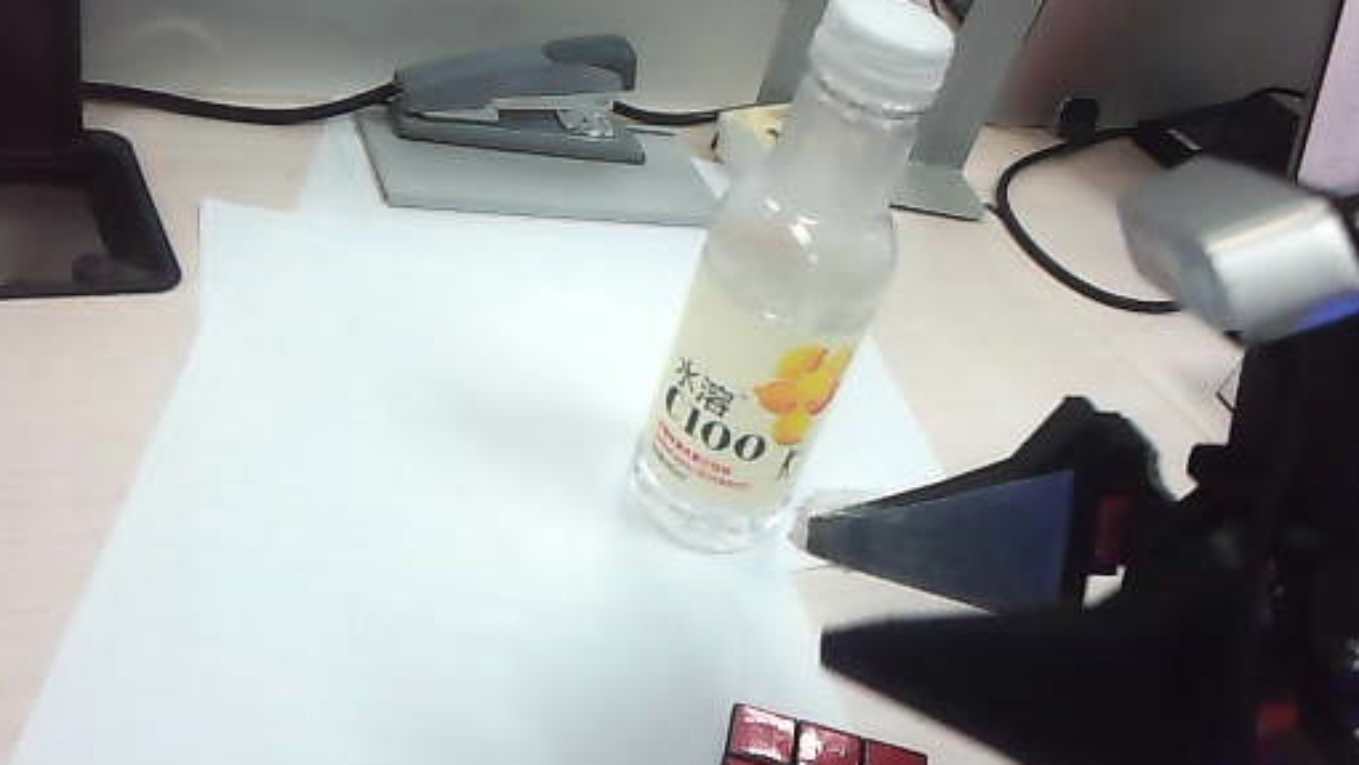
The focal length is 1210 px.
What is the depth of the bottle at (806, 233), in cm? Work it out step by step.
Physical size ≈ 20.4 cm
Edge pixels: (677, 537), (906, 0)
Apparent size = √((906 - 677)² + (537 - 0)²) = 584 px
Depth = focal length × physical size / apparent size = 1210 × 20.4 / 584 = 42.3 cm
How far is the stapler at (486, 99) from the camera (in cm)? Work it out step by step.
Physical size ≈ 11.2 cm
Edge pixels: (393, 99), (611, 99)
Apparent size = 611 - 393 = 218 px
Depth = focal length × physical size / apparent size = 1210 × 11.2 / 218 = 62.2 cm
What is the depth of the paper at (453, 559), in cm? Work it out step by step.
Physical size ≈ 23.4 cm
Edge pixels: (119, 524), (794, 596)
Apparent size = √((794 - 119)² + (596 - 524)²) = 679 px
Depth = focal length × physical size / apparent size = 1210 × 23.4 / 679 = 41.7 cm
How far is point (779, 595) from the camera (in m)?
0.458
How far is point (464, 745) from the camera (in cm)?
36.8
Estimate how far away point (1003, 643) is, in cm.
25.6
